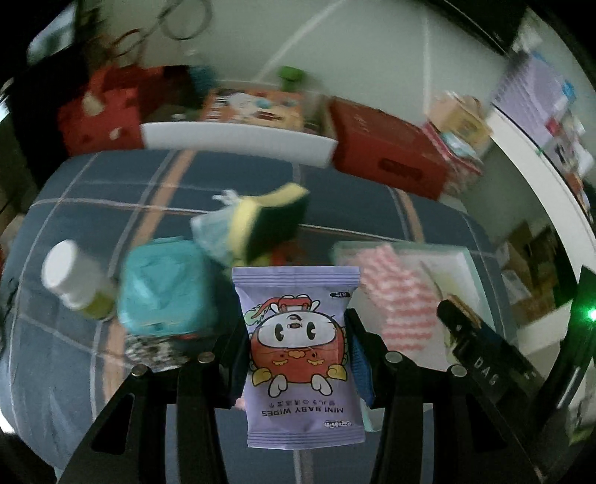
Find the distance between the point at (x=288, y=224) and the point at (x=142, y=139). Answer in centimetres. 41.1
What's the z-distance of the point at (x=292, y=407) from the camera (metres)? 0.081
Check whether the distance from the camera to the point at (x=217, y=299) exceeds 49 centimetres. No
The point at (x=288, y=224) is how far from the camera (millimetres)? 268
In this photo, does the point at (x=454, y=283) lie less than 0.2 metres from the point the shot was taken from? No
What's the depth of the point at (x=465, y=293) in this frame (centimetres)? 32.7
